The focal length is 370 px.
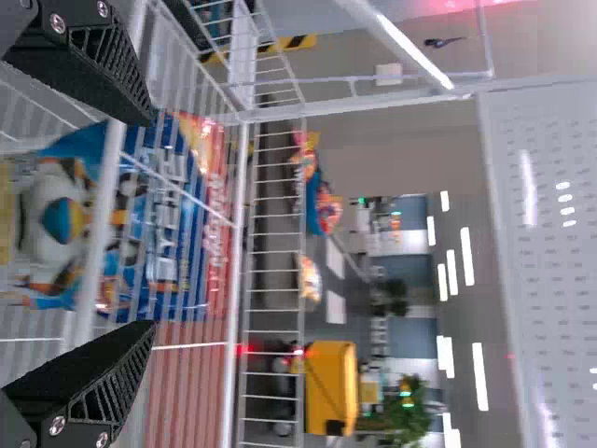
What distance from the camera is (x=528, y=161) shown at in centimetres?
46.2

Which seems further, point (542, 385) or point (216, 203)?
point (216, 203)

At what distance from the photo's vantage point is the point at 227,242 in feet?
1.706

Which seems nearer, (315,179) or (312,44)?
(315,179)

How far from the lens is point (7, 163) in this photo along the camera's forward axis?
43.9 cm

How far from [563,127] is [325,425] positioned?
3.246 m

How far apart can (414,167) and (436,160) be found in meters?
0.125

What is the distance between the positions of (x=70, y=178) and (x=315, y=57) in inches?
71.59

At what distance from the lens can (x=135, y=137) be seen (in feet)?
1.462

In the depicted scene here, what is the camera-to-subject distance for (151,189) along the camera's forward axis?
0.446 meters

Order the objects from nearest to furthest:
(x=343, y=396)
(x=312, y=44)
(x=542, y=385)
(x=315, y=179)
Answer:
(x=542, y=385)
(x=315, y=179)
(x=312, y=44)
(x=343, y=396)

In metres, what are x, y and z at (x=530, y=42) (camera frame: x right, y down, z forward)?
(1.038, -0.821, 1.661)

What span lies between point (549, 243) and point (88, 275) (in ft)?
1.574

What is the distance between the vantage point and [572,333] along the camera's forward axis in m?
0.401

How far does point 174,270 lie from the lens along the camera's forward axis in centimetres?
45.5

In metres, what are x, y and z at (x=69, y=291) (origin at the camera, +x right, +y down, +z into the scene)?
(-0.267, 0.080, 0.418)

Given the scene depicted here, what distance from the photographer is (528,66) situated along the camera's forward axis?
5.364 ft

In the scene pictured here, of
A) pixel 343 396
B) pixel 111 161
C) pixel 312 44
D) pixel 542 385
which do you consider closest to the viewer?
pixel 111 161

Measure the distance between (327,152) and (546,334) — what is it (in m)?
1.549

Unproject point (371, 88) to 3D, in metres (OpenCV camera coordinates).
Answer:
(0.339, -0.657, 1.800)

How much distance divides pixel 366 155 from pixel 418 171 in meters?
0.363

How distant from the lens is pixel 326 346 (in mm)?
3361

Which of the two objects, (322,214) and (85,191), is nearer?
(85,191)
